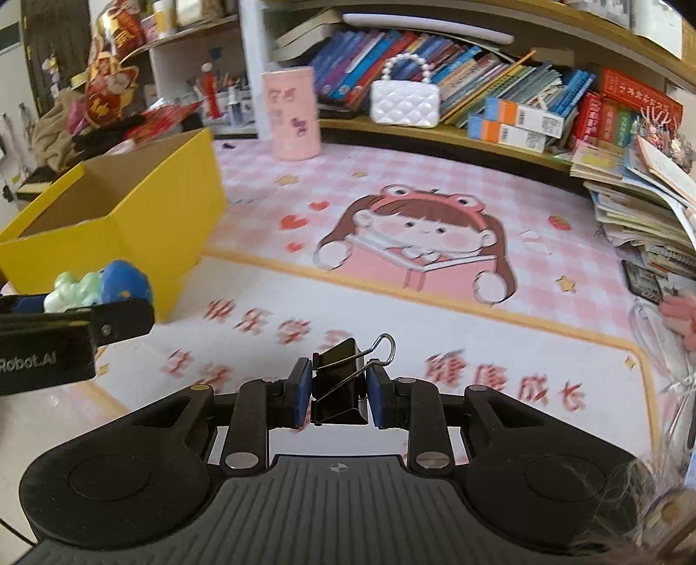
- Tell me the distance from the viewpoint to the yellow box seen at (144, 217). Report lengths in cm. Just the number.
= 23.1
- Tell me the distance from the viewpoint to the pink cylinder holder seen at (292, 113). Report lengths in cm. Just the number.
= 46.9
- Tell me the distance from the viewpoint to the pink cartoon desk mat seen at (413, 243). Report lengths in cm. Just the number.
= 34.0
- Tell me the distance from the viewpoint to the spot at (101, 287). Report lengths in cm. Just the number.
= 13.6
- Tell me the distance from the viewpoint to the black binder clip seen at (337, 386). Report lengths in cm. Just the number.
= 12.8
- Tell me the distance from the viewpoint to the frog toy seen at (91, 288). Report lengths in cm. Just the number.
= 13.4
